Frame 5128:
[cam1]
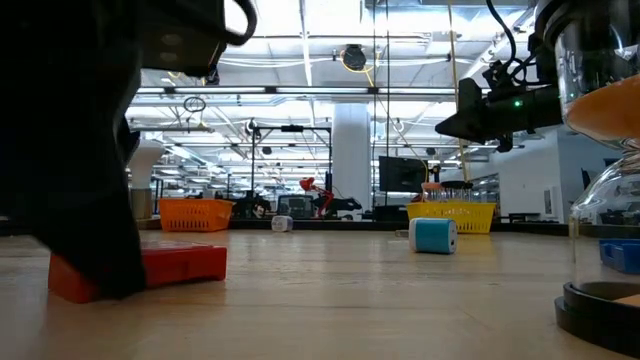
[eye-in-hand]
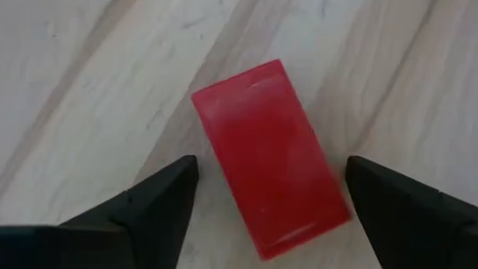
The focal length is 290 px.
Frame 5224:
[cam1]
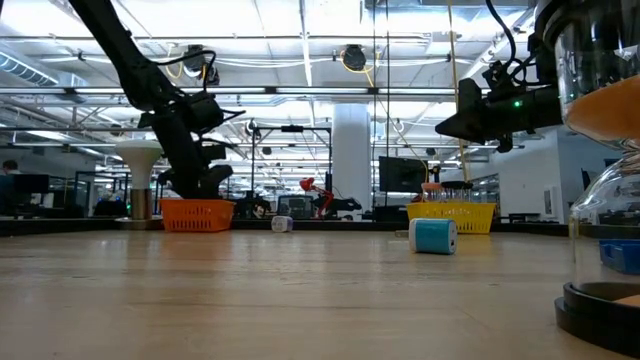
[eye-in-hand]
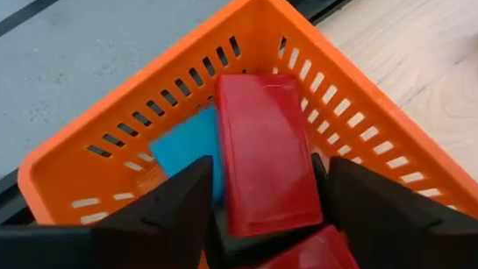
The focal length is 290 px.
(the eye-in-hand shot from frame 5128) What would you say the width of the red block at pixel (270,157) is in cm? 3
